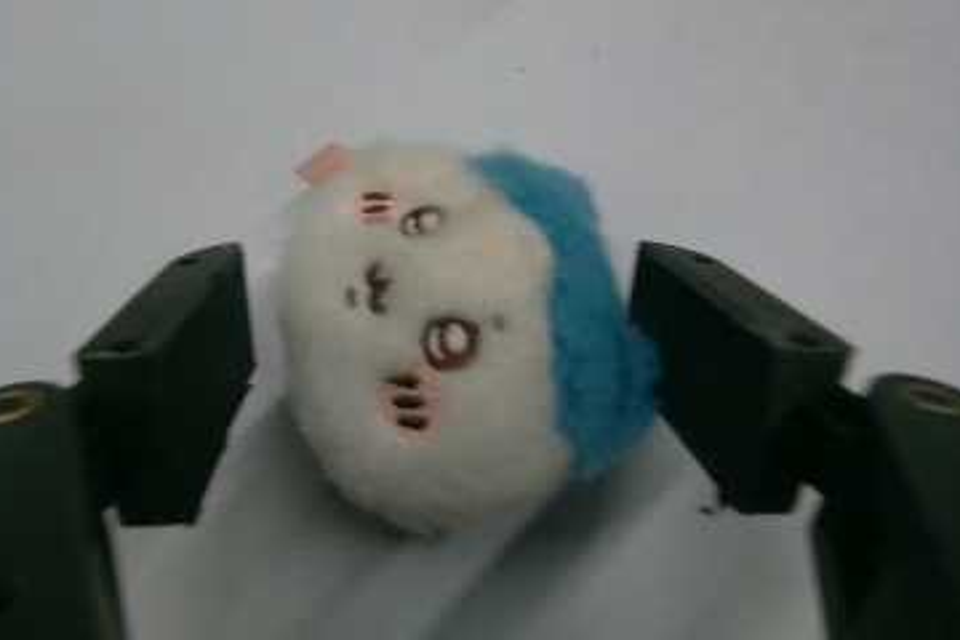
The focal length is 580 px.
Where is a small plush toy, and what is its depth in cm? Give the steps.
Location: (452, 342)
Endpoints: (377, 145), (523, 503)
Size in pixels = sqrt((523 - 377)**2 + (503 - 145)**2) = 387 px
Real size ~ 6.1 cm
Distance from the camera = focal length * real size / size in pixels = 580 * 6.1 / 387 = 9.1 cm
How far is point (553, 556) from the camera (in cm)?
9.7
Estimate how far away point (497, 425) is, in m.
0.08
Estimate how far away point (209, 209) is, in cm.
13.0
